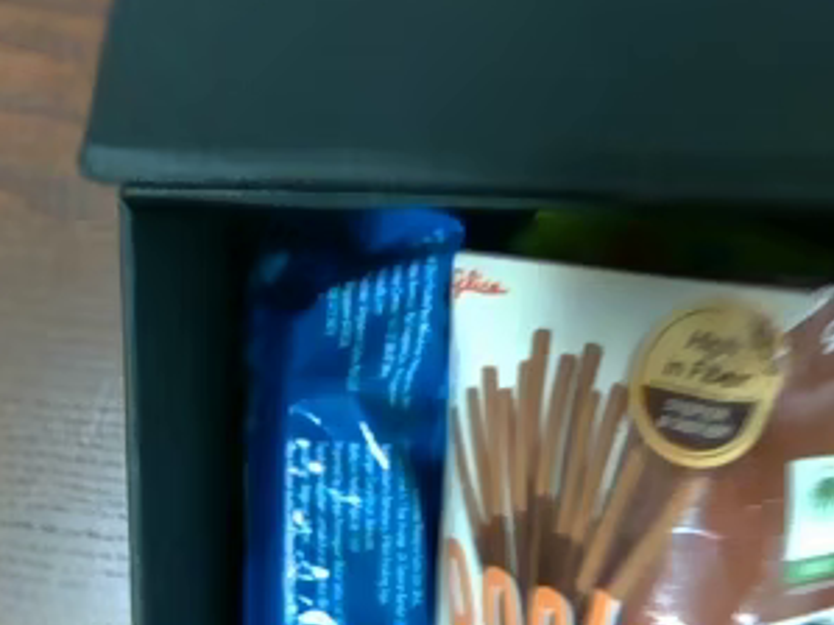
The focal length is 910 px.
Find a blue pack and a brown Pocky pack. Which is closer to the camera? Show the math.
Blue pack: pixel (344, 433), depth: about 17.3 cm
Brown Pocky pack: pixel (668, 411), depth: about 14.1 cm
Compare the depths: 14.1 < 17.3
Closer: brown Pocky pack
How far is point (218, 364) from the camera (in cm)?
17.2
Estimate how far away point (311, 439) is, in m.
0.174
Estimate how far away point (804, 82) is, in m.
0.125
